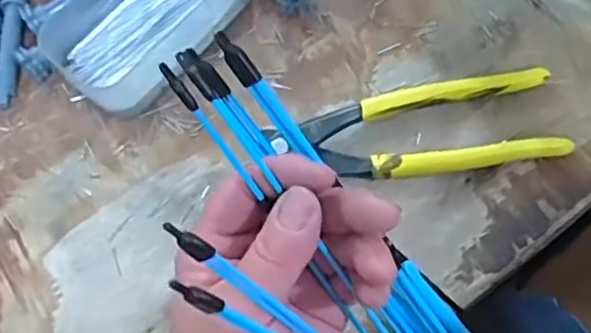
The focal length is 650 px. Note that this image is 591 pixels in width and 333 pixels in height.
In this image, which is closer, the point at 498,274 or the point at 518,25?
the point at 498,274

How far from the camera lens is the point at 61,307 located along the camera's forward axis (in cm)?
33.7

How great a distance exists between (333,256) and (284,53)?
164mm

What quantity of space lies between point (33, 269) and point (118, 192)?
2.25 inches

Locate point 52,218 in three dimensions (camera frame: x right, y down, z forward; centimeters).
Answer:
(-12.8, 2.8, 35.5)

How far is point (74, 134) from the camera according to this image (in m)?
0.373

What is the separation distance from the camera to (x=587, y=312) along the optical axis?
0.680 meters

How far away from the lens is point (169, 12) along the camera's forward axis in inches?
15.22

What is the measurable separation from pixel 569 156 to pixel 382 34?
0.126m

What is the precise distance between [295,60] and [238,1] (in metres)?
0.051

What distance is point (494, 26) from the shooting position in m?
0.375

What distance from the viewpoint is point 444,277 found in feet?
1.054

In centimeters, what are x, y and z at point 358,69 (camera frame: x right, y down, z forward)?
(3.6, -5.6, 37.1)

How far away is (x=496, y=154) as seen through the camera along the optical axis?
0.334 metres

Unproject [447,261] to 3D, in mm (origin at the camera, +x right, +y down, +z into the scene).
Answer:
(77, 48, 324)

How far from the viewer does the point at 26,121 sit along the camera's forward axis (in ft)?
1.245

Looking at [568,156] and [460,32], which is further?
[460,32]

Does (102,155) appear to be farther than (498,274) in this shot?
Yes

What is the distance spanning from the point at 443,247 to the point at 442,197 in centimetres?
2.8

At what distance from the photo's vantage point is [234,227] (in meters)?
0.251

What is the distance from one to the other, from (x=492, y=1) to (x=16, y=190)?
292mm
